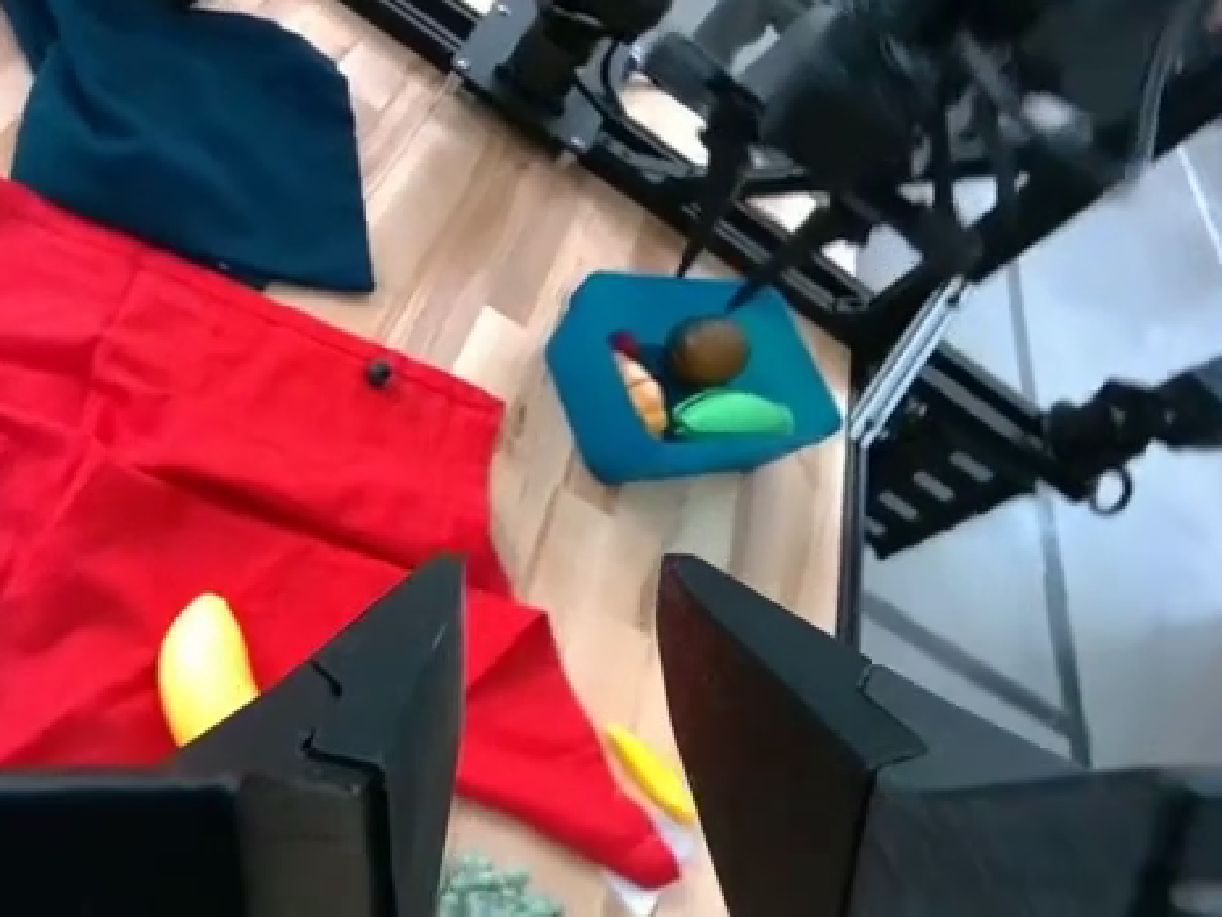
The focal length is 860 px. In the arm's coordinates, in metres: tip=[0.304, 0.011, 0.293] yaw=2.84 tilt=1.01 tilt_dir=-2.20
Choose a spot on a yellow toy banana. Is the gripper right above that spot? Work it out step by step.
Yellow toy banana: at (209, 689)
Going straight down, the gripper lands at: (180, 877)
Gap right in the picture: about -0.005 m (measured in the arm's xy plane; from this camera angle, the point appears right of the landing spot)
Gap up in the picture: about 0.067 m
Picture right, in the arm's axes = (cos(yaw), sin(yaw)) = (cos(2.84), sin(2.84)) = (-0.955, 0.297)
Picture up, in the arm's axes = (-sin(yaw), cos(yaw)) = (-0.297, -0.955)
Move = gap right * picture right + gap up * picture up = -0.005 * (-0.955, 0.297) + 0.067 * (-0.297, -0.955) = (-0.015, -0.065) m
Target = tip + move = (0.304, 0.011) + (-0.015, -0.065) = (0.289, -0.054) m
Distance to move = sqrt((-0.015)^2 + (-0.065)^2) = 0.067 m
Lined up (within 0.02 m)? 0.067 >= 0.02, so no
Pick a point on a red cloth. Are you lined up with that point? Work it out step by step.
Red cloth: at (9, 438)
Going straight down, the gripper lands at: (180, 877)
Gap right in the picture: about -0.109 m
Gap up in the picture: about 0.169 m
Picture right, in the arm's axes = (cos(yaw), sin(yaw)) = (cos(2.84), sin(2.84)) = (-0.955, 0.297)
Picture up, in the arm's axes = (-sin(yaw), cos(yaw)) = (-0.297, -0.955)
Move = gap right * picture right + gap up * picture up = -0.109 * (-0.955, 0.297) + 0.169 * (-0.297, -0.955) = (0.054, -0.194) m
Target = tip + move = (0.304, 0.011) + (0.054, -0.194) = (0.358, -0.183) m
Distance to move = sqrt(0.054^2 + (-0.194)^2) = 0.201 m
Lined up (within 0.02 m)? 0.201 >= 0.02, so no
